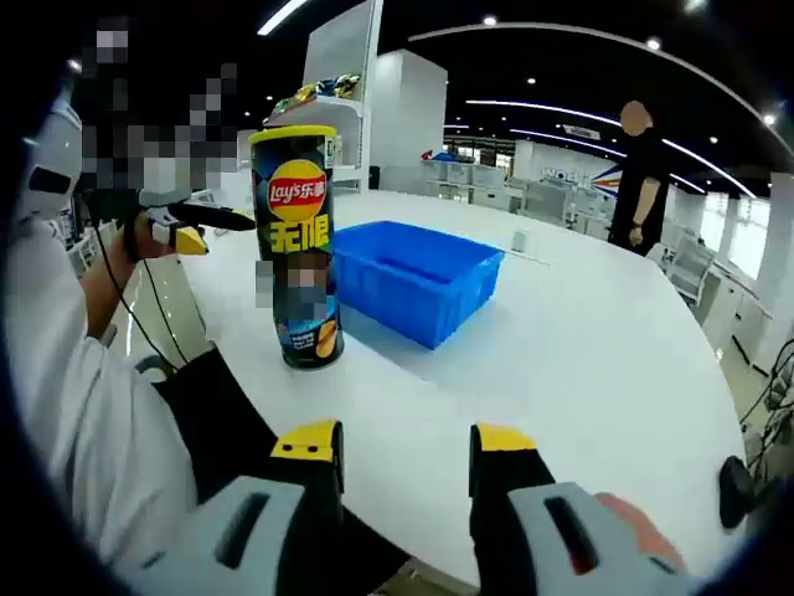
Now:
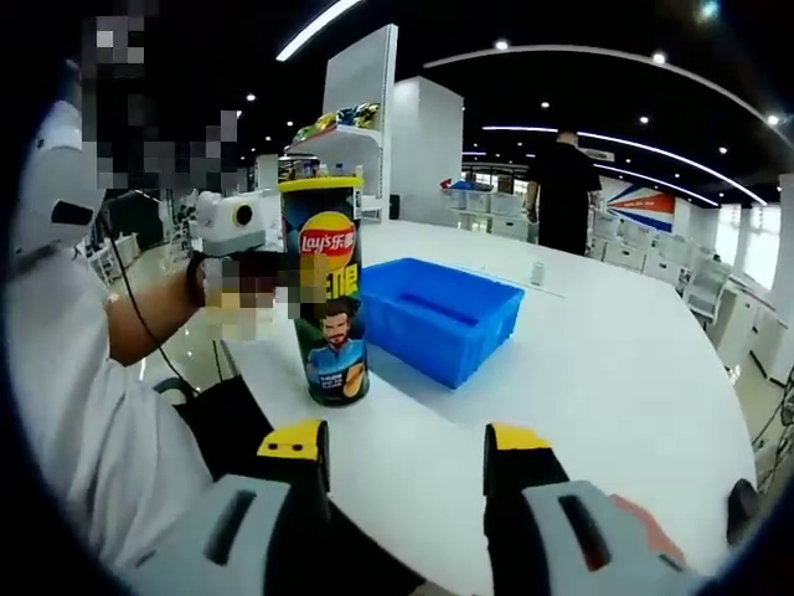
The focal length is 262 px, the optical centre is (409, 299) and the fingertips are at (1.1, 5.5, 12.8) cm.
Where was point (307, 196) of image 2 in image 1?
[276, 146]
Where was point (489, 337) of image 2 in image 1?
[468, 296]
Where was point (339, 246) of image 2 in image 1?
[309, 195]
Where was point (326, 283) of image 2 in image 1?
[295, 234]
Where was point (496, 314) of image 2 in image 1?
[475, 273]
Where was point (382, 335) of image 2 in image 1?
[357, 296]
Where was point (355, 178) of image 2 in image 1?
[327, 127]
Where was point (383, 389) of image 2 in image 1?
[358, 349]
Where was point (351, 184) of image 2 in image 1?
[322, 132]
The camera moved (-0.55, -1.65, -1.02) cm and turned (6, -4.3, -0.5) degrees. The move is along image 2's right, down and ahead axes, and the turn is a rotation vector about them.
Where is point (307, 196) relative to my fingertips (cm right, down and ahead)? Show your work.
In image 1: (276, 146)
Lens distortion: too large to triangulate
Depth by eye ≈ 16.1 cm
Right of the camera ≈ -7.1 cm
Down from the camera ≈ -7.1 cm
Offset = (right, down, depth) - fingertips = (-7.1, -7.1, 16.1) - (1.1, 5.5, 12.8) = (-8.2, -12.6, 3.3) cm
Between the fingers? no
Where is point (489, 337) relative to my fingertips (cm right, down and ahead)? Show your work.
In image 1: (468, 296)
Lens distortion: too large to triangulate
Depth by eye ≈ 28.8 cm
Right of the camera ≈ 9.1 cm
Down from the camera ≈ 4.3 cm
Offset = (right, down, depth) - fingertips = (9.1, 4.3, 28.8) - (1.1, 5.5, 12.8) = (8.0, -1.2, 16.0) cm
Between the fingers? no
